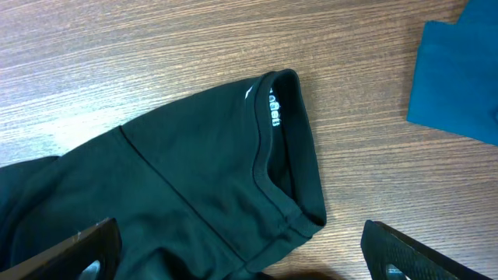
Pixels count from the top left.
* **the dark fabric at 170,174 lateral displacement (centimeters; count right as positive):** -7.0
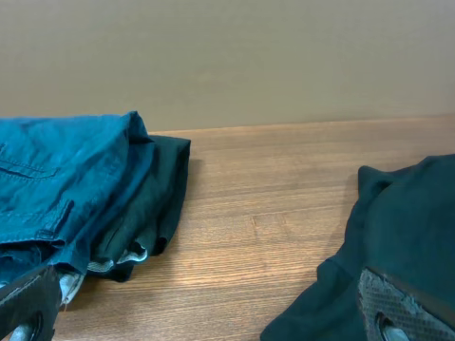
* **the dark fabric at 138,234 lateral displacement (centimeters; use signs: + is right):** -6.8
